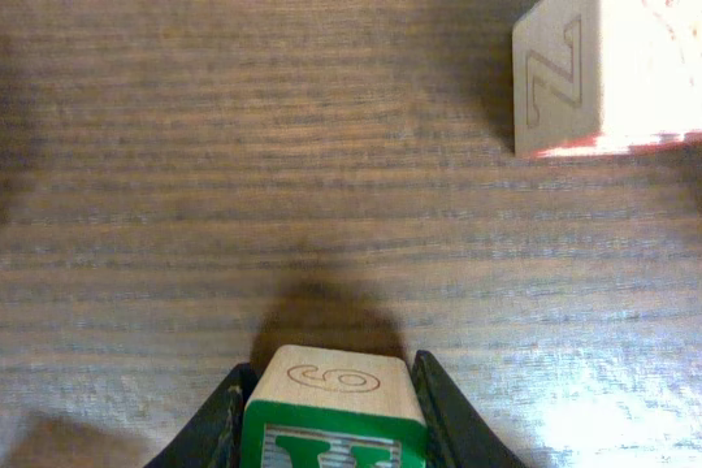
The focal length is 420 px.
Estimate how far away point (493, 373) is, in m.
0.10
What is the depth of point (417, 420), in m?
0.07
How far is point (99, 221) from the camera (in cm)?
9.9
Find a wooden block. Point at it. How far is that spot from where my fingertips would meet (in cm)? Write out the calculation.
Where the fingertips would meet: pixel (318, 385), depth: about 9.5 cm
Wooden block: pixel (332, 414), depth: about 7.0 cm
Forward = object depth - fingertip depth = 7.0 - 9.5 = -2.5 cm
Right of the fingertips: about 0.2 cm
Down from the fingertips: about -0.4 cm
Straight-line distance = sqrt(forward^2 + right^2 + down^2) = sqrt((-2.5)^2 + 0.2^2 + (-0.4)^2) = 2.5 cm
